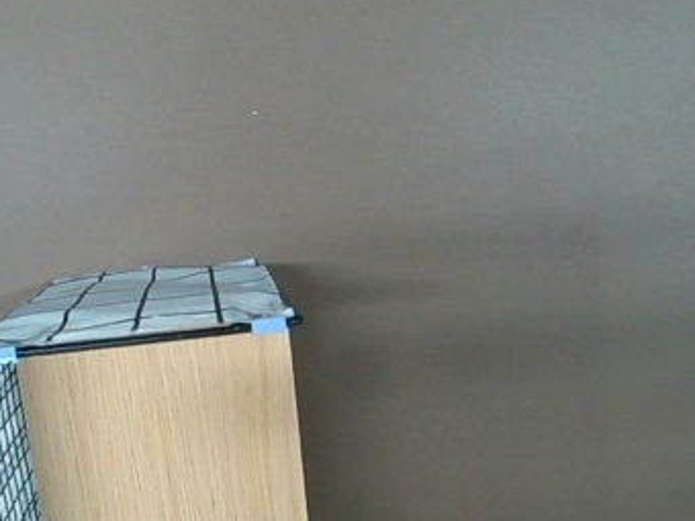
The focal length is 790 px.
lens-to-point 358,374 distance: 0.575 metres
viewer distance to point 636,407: 0.611 metres
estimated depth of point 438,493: 0.594 metres
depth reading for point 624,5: 0.581 metres
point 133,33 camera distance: 0.526 metres
